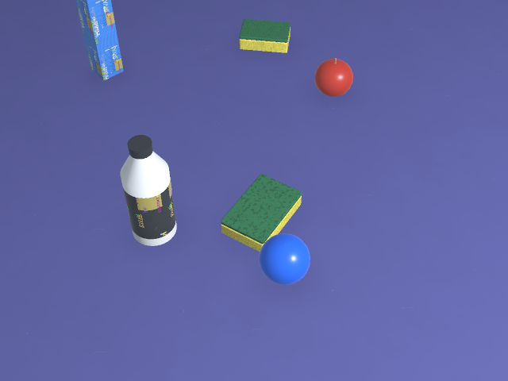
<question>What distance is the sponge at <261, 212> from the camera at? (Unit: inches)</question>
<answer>38 inches</answer>
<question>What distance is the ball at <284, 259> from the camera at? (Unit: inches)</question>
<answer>34 inches</answer>
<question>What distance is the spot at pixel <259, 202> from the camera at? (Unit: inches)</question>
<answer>38 inches</answer>
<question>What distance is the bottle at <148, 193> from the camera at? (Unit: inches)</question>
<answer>34 inches</answer>
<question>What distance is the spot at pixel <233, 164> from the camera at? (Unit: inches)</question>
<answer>42 inches</answer>
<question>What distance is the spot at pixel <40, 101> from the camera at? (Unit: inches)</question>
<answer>46 inches</answer>
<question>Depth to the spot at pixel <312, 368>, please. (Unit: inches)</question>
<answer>33 inches</answer>
